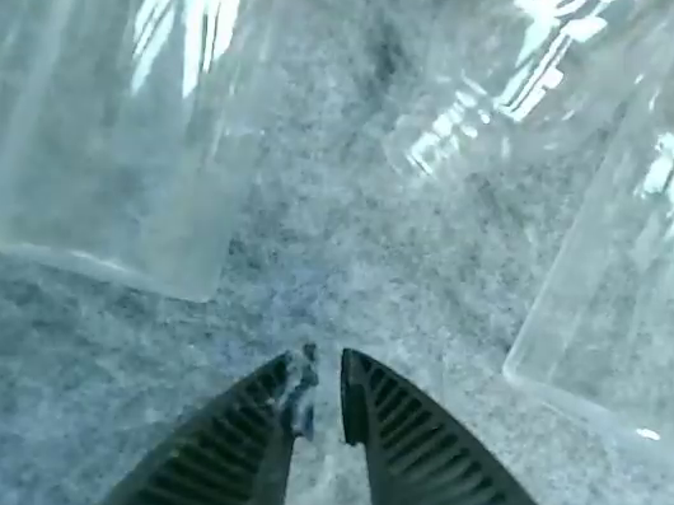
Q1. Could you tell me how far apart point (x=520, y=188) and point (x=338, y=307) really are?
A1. Around 54 millimeters

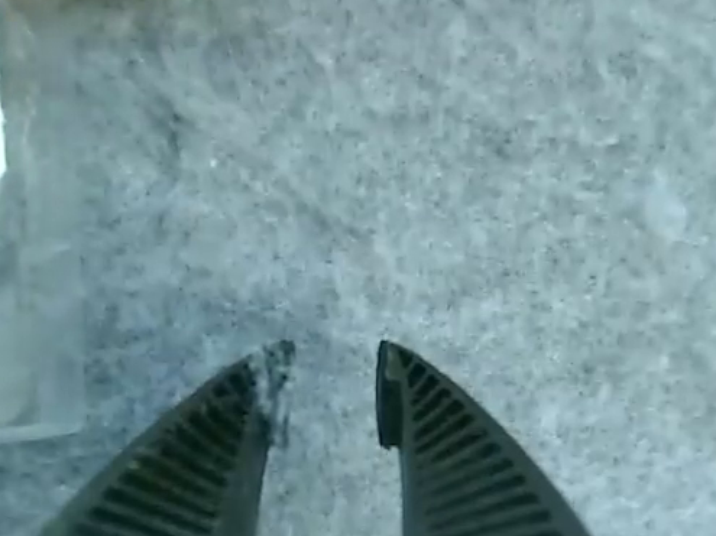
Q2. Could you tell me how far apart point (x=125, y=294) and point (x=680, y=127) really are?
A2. Around 139 millimeters

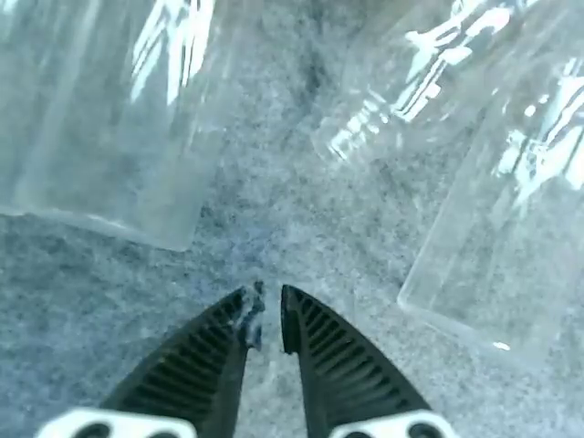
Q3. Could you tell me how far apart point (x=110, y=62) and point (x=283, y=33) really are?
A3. Around 56 millimeters

